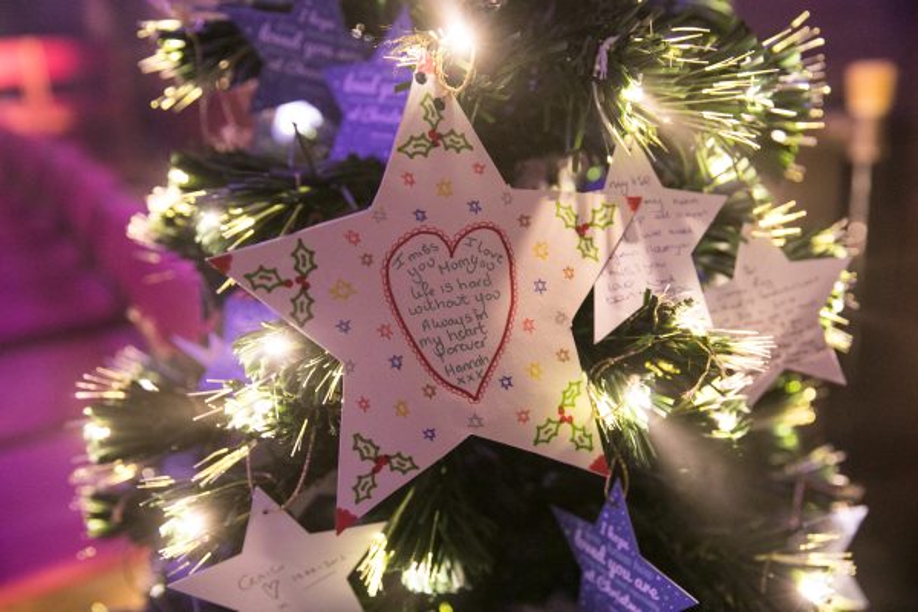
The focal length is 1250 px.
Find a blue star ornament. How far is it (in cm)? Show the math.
Pixel: (369, 100)
Opposite edges: (355, 153), (403, 13)
Size in pixels = sqrt((403 - 355)^2 + (153 - 13)^2) = 148 px
Actual size: about 5.0 cm
Distance from the camera = focal length * actual size / size in pixels = 1250 * 5.0 / 148 = 42.2 cm
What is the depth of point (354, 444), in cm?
35.7
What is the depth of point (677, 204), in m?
0.403
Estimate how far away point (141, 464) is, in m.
0.454
